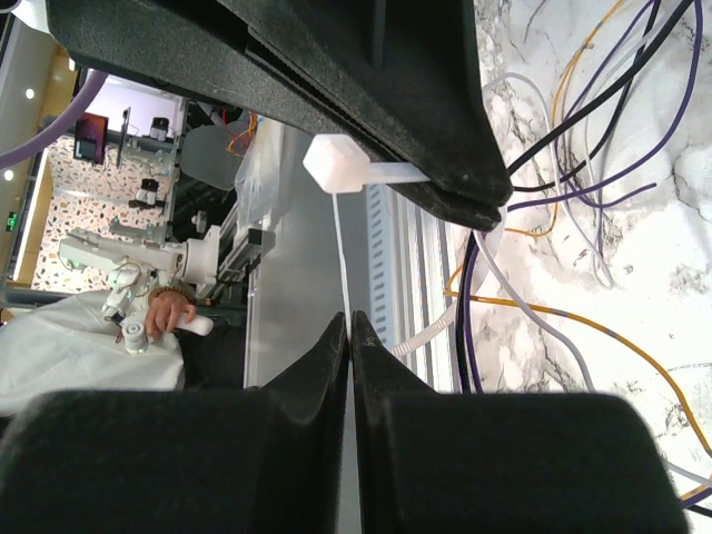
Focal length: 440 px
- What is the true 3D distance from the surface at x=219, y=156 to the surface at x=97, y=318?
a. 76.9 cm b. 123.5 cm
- b.
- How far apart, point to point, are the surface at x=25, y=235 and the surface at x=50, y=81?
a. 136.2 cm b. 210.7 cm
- a.
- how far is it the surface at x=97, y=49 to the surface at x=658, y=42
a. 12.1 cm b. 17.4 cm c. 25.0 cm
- c.
